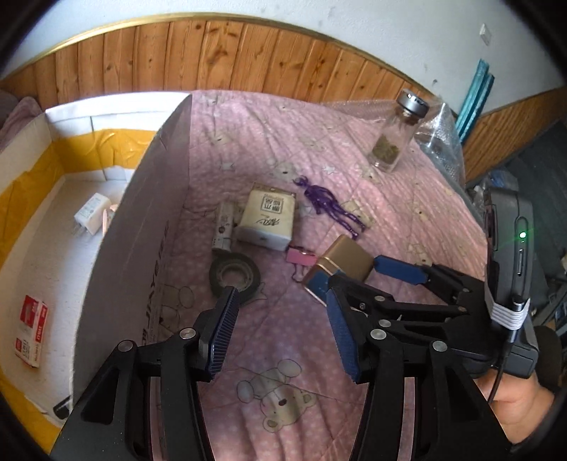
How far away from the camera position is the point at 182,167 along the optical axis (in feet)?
0.656

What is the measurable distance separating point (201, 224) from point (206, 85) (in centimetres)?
45.8

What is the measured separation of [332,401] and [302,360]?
0.165ft

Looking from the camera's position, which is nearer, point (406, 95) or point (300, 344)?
point (300, 344)

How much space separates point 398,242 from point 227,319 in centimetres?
28.5

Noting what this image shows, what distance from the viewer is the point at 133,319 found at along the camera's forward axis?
10.0 centimetres

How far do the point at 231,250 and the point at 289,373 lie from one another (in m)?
0.130

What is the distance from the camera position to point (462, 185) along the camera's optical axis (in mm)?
690

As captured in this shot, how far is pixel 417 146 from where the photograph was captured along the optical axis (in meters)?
0.641

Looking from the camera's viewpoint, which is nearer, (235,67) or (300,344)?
(300,344)

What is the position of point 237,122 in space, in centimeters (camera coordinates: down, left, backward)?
(-22.1, 8.5, -38.5)

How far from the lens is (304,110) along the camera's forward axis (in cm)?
51.8

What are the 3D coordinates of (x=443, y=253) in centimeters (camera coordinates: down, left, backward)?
(3.3, -29.2, -31.3)

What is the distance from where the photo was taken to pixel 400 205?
35.7cm

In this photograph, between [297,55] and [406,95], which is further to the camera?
[297,55]

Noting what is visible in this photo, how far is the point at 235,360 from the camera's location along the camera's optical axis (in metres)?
0.155

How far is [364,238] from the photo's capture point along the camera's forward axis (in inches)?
10.94
